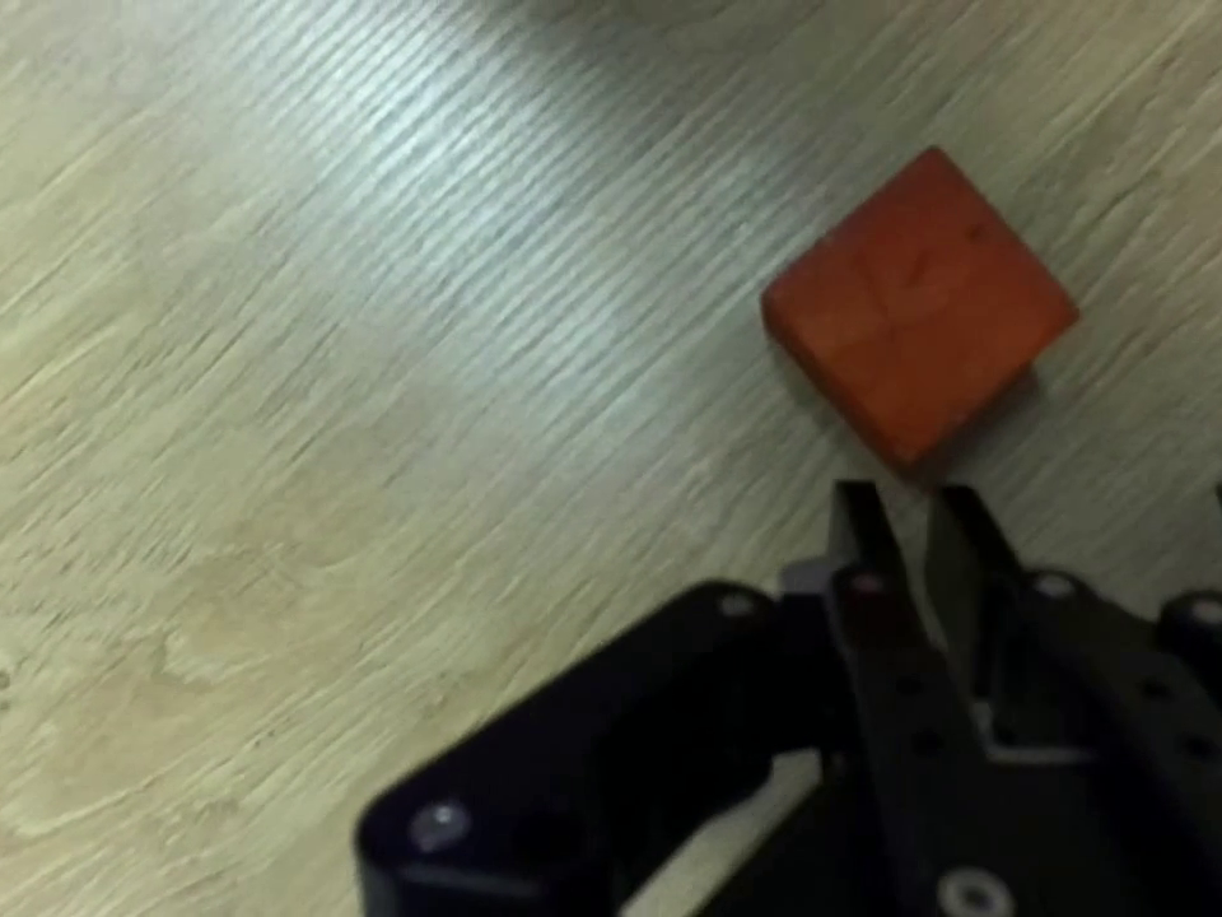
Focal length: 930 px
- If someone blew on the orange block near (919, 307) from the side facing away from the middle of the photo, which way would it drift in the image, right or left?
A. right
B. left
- B
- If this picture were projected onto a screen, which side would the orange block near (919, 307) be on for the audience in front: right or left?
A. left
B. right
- B
